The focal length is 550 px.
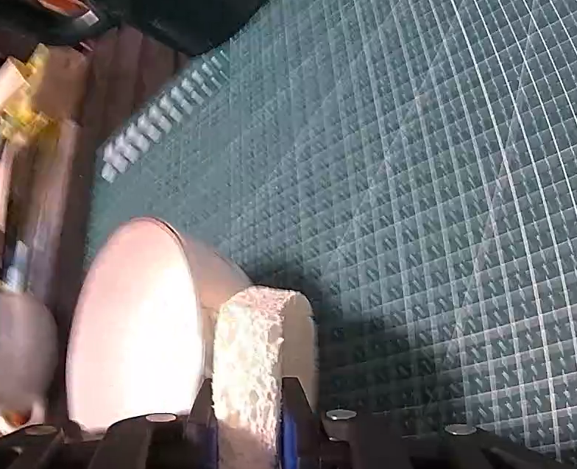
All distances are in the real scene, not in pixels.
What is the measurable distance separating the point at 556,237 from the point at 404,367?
0.072m

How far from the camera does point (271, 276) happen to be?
0.857ft

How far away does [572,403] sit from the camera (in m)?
0.143

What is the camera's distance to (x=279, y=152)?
0.283m

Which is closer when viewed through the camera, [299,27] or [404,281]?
[404,281]

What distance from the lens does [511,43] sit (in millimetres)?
192

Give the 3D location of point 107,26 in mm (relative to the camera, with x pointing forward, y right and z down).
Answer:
(386, -137, -163)

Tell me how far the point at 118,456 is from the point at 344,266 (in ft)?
0.531

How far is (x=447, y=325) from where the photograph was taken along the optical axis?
18.5 cm

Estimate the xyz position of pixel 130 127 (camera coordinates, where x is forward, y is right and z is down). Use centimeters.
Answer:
(44.8, -13.3, -9.2)

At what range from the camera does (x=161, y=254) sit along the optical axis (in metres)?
0.230

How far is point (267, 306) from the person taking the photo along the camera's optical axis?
0.129m

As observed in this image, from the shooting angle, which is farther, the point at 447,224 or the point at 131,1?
the point at 131,1

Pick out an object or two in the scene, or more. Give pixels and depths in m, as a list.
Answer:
- soft sponge (257, 377): 0.117 m

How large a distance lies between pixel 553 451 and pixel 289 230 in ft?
0.519

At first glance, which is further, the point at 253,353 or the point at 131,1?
the point at 131,1

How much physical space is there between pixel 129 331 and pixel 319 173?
11.5 cm

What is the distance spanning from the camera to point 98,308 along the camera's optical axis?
0.244m
